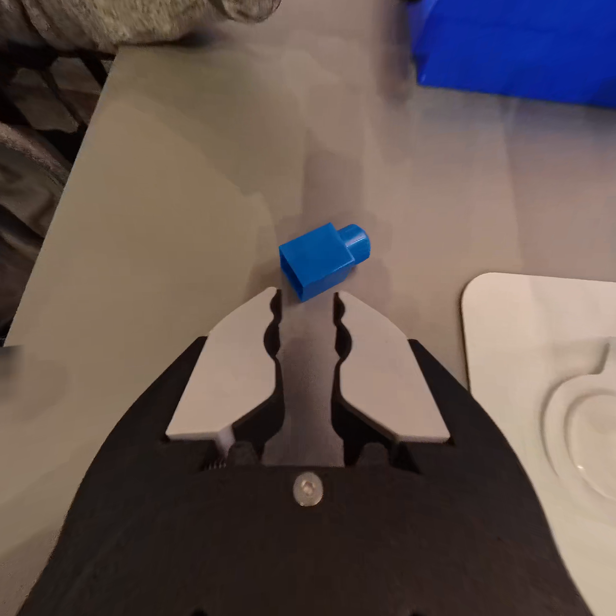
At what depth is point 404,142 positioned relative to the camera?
22.7 centimetres

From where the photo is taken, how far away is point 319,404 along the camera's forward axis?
0.166 m

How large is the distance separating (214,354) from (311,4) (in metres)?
0.375

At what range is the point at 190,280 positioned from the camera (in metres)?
0.181

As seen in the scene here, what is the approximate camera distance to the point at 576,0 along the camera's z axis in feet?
0.587

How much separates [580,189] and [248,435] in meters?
0.330

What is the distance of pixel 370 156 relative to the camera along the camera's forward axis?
0.220 m

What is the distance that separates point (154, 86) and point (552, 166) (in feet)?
1.175

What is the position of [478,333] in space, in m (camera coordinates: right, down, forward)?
(0.120, 0.018, 0.182)

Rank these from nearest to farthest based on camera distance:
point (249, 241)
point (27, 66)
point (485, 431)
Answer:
point (485, 431)
point (249, 241)
point (27, 66)

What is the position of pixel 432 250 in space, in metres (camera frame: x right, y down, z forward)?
(0.097, -0.045, 0.201)

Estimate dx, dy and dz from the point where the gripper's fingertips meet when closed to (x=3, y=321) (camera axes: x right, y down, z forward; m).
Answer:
(-0.260, 0.019, 0.075)

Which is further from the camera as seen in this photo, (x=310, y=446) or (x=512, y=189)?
(x=512, y=189)

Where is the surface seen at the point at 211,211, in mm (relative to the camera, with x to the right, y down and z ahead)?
(-74, -73, 197)

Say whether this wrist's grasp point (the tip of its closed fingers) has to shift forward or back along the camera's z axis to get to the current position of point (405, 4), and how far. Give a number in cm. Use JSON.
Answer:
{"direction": "forward", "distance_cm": 13.3}

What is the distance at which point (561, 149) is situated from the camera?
9.31 inches

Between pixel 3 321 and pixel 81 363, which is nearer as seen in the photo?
pixel 81 363

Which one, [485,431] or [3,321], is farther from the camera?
[3,321]

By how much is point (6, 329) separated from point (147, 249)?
0.162m

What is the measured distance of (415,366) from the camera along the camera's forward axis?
0.273 ft

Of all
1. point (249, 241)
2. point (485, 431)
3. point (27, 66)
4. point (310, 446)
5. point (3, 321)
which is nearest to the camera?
point (485, 431)

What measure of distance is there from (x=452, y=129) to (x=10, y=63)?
1.514ft

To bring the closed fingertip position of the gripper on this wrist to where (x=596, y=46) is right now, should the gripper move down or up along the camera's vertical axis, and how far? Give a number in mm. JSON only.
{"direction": "up", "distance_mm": 199}

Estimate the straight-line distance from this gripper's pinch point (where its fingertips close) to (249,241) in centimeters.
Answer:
7.7

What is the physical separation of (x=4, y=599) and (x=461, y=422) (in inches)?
9.24

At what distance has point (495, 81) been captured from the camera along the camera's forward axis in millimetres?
237

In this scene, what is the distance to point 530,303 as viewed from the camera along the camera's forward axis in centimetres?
19.1
